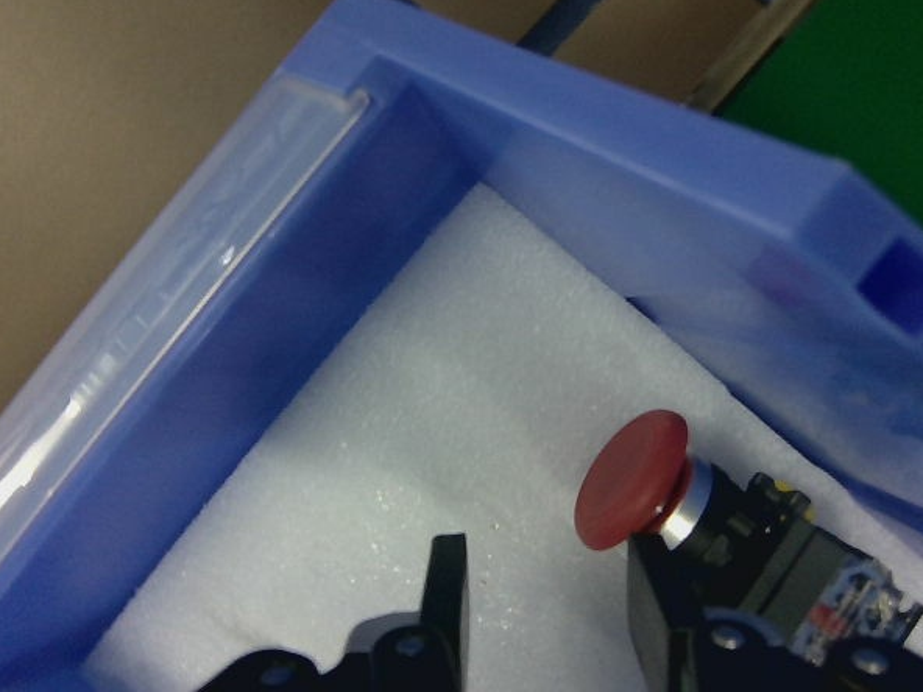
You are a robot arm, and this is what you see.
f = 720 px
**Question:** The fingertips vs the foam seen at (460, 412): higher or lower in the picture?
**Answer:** Lower.

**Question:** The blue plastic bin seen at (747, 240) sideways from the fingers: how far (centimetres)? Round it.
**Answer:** 2 right

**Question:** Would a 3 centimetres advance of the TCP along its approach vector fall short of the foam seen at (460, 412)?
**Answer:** Yes.

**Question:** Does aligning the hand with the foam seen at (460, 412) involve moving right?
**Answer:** No.

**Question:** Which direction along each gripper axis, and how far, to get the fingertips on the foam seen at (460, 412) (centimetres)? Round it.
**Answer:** 2 left, then 3 up, then 4 forward

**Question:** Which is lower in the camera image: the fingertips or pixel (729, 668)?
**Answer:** Pixel (729, 668).

